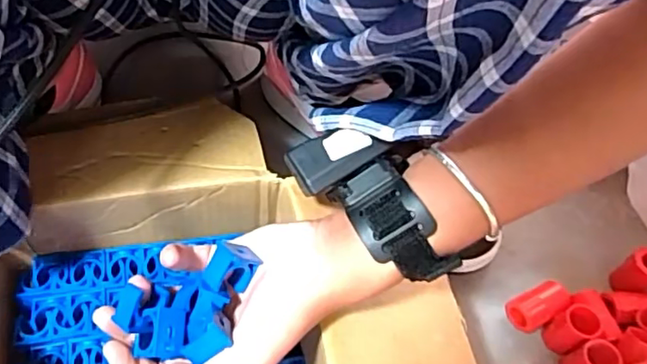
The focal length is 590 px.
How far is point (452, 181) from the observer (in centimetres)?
30.4

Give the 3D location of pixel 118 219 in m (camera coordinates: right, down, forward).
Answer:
(-0.140, 0.026, 0.386)

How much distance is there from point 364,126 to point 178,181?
13.1 cm

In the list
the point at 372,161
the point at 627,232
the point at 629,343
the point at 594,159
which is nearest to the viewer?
the point at 594,159

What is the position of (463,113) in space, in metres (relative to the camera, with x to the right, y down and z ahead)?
(0.056, -0.028, 0.255)

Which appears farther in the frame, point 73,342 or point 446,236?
point 73,342

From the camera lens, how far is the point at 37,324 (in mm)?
376

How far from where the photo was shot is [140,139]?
403 millimetres

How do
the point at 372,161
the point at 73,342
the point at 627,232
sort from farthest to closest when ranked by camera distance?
1. the point at 627,232
2. the point at 73,342
3. the point at 372,161

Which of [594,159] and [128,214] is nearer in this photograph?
[594,159]

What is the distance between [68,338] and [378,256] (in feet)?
0.712

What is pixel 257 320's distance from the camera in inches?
11.82

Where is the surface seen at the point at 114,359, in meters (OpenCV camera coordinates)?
(-0.111, 0.095, 0.302)

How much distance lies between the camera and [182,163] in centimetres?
38.7

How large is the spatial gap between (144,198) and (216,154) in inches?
2.28

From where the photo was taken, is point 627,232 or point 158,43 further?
point 158,43

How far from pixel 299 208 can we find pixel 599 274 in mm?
258

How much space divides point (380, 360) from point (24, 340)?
0.764 ft

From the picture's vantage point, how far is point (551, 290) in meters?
0.455

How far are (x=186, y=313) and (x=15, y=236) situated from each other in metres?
0.112

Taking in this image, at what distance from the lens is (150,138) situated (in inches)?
15.90

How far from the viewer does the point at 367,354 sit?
0.336 m

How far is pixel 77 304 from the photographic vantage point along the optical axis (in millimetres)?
386
